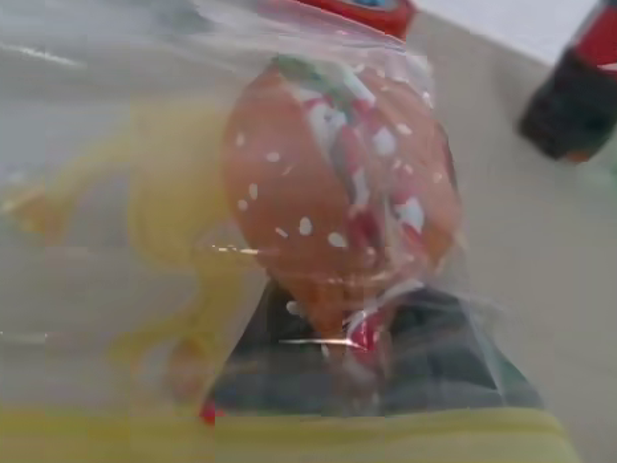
Estimate the camera's range to the point at (454, 0). Use inches.
Answer: 23.0 in
Estimate depth: the point at (374, 7). Use inches.
Answer: 13.8 in
Which of these is closer to the viewer: the point at (133, 246) or the point at (183, 435)?
Answer: the point at (183, 435)
What depth would a depth sensor at the camera report for the point at (81, 334), in inches?
Answer: 6.6 in
How much distance separates the camera from the point at (121, 423), in inches?
Answer: 3.7 in
